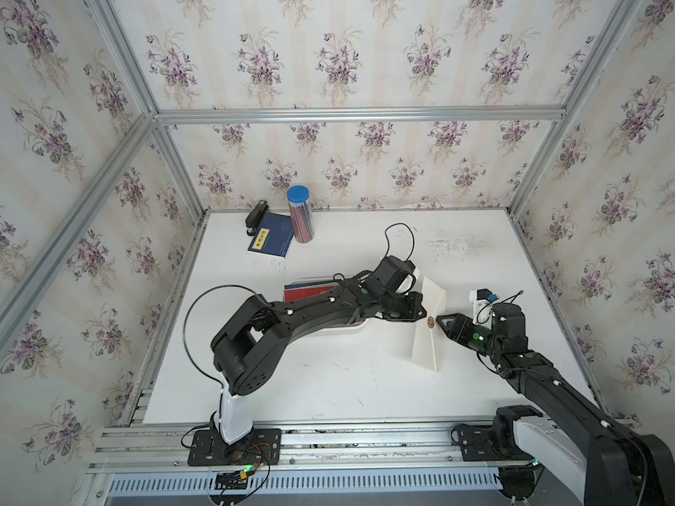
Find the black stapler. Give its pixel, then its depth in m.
(254, 218), 1.146 m
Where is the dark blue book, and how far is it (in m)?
(275, 232), 1.154 m
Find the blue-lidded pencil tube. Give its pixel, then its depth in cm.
(299, 198), 99.7 cm
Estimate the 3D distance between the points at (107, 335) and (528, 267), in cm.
122.2
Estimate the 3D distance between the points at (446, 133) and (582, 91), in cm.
36.6
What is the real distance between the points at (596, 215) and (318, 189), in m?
0.85
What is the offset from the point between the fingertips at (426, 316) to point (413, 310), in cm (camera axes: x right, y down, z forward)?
-5.1, -3.4, -9.1
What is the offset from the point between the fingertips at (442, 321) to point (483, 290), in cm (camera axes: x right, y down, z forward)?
8.1, -9.1, -6.9
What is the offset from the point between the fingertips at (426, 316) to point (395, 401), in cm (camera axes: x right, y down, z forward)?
-8.1, 20.6, -1.5
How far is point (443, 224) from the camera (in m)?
1.21
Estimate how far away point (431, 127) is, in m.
1.04
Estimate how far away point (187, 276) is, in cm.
107.4
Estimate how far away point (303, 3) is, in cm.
78.6
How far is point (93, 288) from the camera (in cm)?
76.2
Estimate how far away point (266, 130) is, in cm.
103.1
